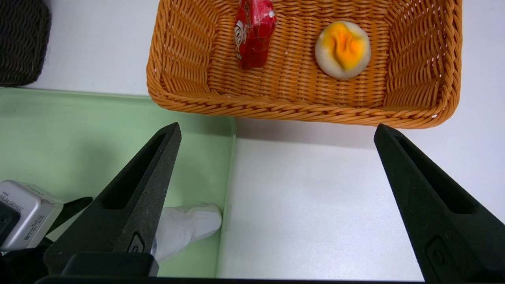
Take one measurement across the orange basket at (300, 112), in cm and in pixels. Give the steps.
Physical span ≈ 29.6 cm
Edge pixels: (146, 64), (461, 64)
Span in pixels = 461 - 146 = 315 px
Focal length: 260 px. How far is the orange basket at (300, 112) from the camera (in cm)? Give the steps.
Distance from the camera = focal length * physical span / span in pixels = 260 * 29.6 / 315 = 24.4 cm
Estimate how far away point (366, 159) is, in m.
0.31
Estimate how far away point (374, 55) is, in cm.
31.1
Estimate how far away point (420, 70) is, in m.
0.25
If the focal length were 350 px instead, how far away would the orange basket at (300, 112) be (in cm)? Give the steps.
Distance from the camera = focal length * physical span / span in pixels = 350 * 29.6 / 315 = 32.9 cm
